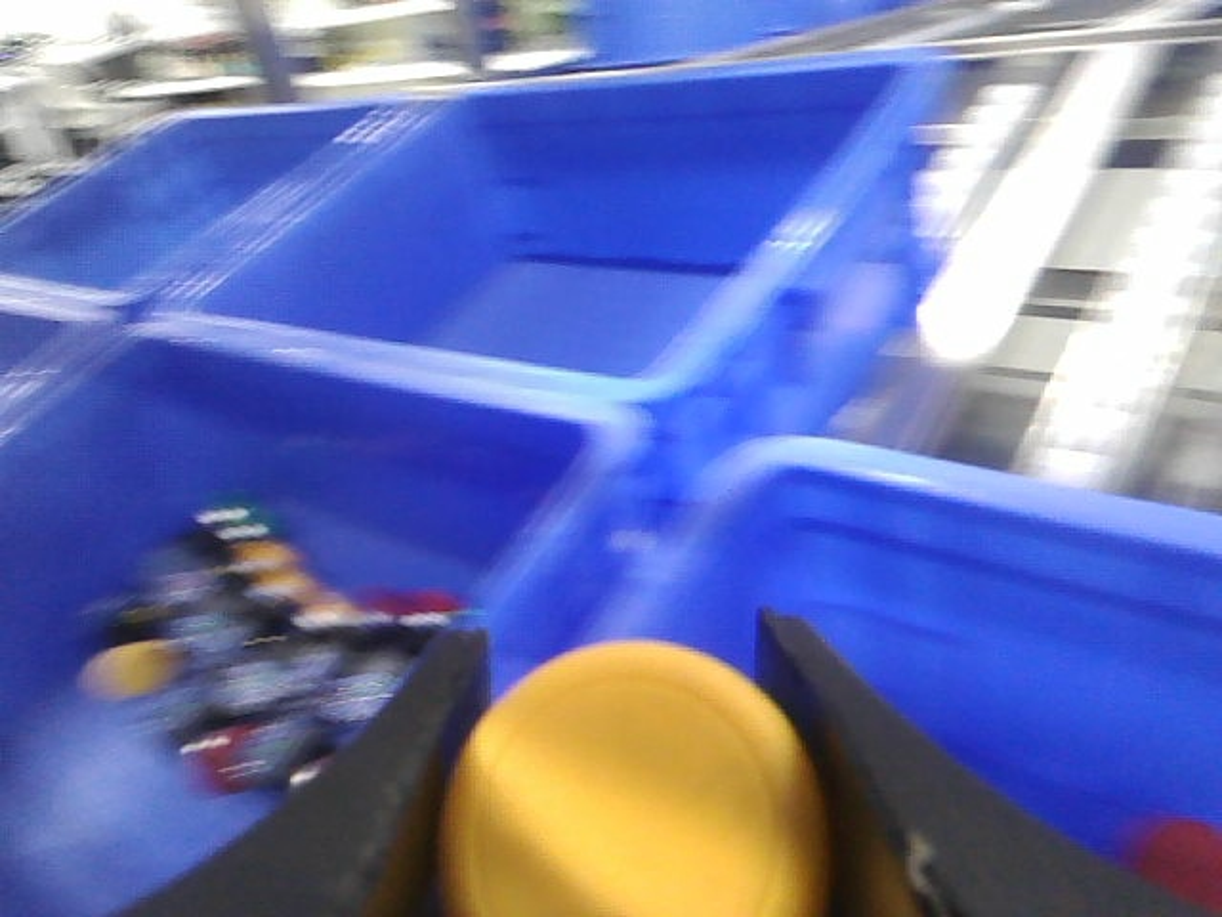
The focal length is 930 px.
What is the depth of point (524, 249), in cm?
85.5
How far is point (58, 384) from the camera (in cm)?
60.3
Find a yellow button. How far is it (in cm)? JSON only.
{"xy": [634, 784], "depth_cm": 8.5}
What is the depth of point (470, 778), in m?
0.09
